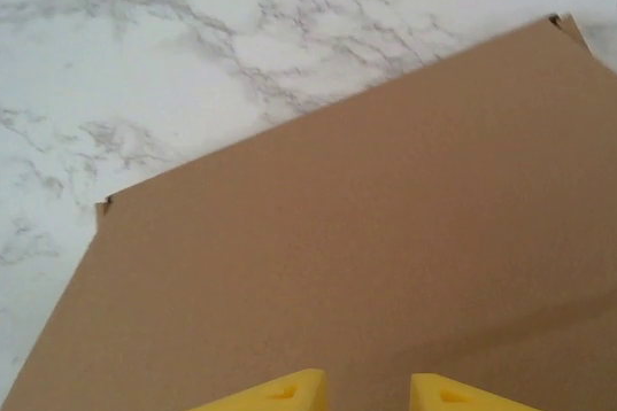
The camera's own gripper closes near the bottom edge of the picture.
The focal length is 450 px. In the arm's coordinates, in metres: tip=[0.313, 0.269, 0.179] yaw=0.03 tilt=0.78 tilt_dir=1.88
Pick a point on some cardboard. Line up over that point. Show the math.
Cardboard: pixel (495, 222)
Where the gripper would land: (450, 375)
Gap right in the picture ~ 0.030 m
Gap up in the picture ~ 0.069 m
Picture right, in the arm's axes = (cos(yaw), sin(yaw)) = (cos(0.03), sin(0.03)) = (1.000, 0.030)
Picture up, in the arm's axes = (-sin(yaw), cos(yaw)) = (-0.030, 1.000)
Move = gap right * picture right + gap up * picture up = 0.030 * (1.000, 0.030) + 0.069 * (-0.030, 1.000) = (0.028, 0.070) m
New position = tip + move = (0.313, 0.269) + (0.028, 0.070) = (0.341, 0.339) m
Distance to move = sqrt(0.028**2 + 0.070**2) = 0.075 m
Lined up before moving (within 0.02 m)? 0.075 >= 0.02, so no
